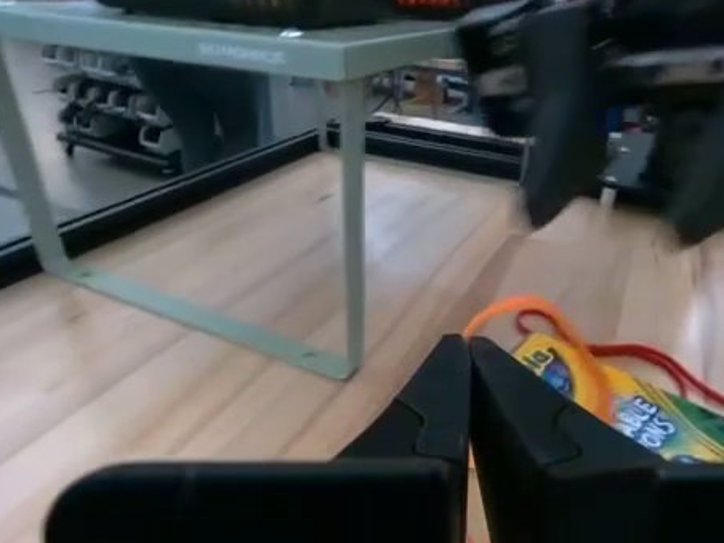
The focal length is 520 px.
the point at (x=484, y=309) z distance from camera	30.6 cm
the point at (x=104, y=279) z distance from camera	34.3 cm
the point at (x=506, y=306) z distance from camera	30.6 cm
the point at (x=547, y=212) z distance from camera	14.6 cm
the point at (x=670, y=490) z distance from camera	3.2 cm
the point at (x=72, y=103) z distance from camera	288.6 cm
